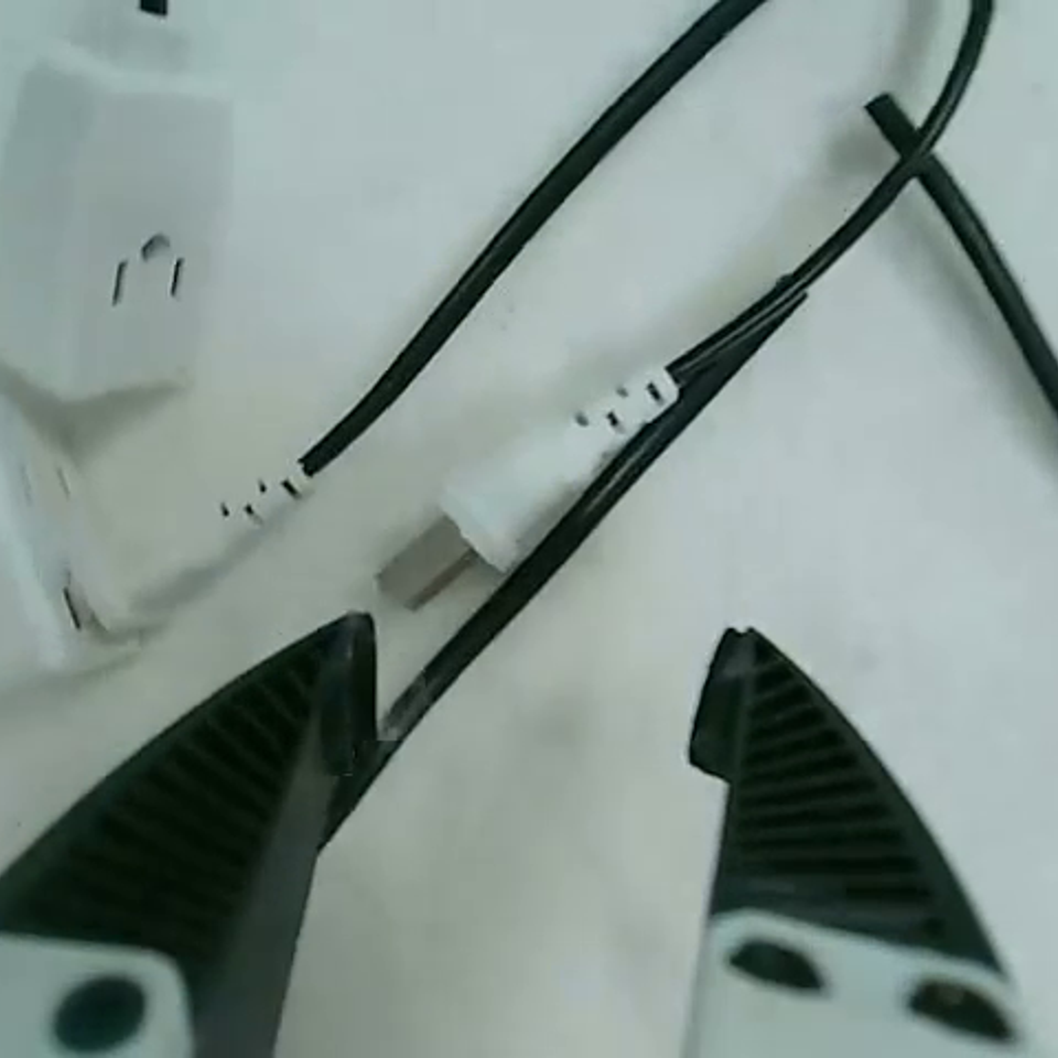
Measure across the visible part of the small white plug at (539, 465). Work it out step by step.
True size ≈ 5.0 cm
Endpoints: (402, 603), (622, 383)
Size in the image = √((622 − 402)² + (603 − 383)²) = 311 px
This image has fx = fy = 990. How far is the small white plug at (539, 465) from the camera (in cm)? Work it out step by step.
Depth = focal length × true size ÷ size in the image = 990 × 5.0 ÷ 311 = 15.9 cm
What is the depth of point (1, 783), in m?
0.182
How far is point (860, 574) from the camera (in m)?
0.150
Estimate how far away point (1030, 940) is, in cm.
14.3
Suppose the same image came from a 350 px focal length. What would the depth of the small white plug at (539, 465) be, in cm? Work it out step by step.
Depth = focal length × true size ÷ size in the image = 350 × 5.0 ÷ 311 = 5.6 cm
